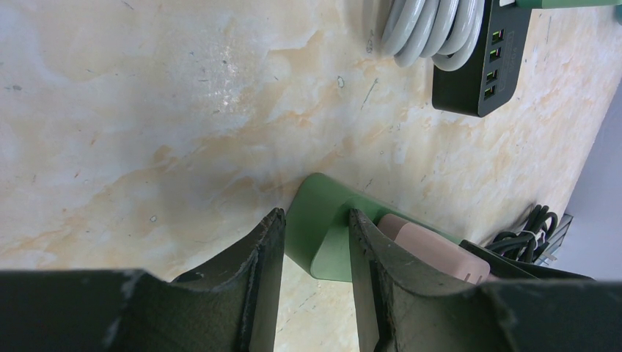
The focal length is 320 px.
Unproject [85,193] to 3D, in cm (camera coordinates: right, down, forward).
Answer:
(-7.6, 0.6, 10.4)

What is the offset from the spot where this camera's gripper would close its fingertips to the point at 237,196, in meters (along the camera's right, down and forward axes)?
(-0.035, -0.010, -0.009)

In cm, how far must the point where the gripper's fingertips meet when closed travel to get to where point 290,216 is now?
1.6

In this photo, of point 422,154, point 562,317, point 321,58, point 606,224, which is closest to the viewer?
point 562,317

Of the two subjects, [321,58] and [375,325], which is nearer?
[375,325]

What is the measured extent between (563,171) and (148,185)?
59.4 centimetres

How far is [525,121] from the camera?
0.322 m

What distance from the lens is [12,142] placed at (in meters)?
0.088

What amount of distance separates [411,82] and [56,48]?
0.165 m

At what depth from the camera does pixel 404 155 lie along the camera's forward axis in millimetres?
209

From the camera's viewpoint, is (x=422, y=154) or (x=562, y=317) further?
(x=422, y=154)

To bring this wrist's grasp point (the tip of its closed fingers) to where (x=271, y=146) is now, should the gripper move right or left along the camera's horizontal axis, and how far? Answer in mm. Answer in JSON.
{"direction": "left", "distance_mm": 20}

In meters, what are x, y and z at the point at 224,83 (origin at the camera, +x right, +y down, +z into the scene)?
(-0.035, -0.035, 0.119)

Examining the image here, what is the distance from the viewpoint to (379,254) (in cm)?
9.1

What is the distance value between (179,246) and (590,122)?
621 millimetres

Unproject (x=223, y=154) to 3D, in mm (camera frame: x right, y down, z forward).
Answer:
(-38, -9, 129)

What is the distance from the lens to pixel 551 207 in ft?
1.776

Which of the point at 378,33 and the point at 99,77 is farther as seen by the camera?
the point at 378,33

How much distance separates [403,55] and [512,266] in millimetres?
124

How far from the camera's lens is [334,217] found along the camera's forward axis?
0.144m

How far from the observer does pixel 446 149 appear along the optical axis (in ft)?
0.790

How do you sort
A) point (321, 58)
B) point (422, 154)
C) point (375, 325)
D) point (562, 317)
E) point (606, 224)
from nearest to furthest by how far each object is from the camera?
1. point (562, 317)
2. point (375, 325)
3. point (321, 58)
4. point (422, 154)
5. point (606, 224)

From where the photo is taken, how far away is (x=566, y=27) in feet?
0.993

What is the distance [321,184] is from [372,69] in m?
0.065

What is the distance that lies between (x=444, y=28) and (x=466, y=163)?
0.167 meters

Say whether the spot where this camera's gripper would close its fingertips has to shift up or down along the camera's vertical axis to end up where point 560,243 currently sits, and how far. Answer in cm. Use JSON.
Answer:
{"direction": "down", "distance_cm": 13.1}

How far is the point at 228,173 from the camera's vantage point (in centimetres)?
13.4
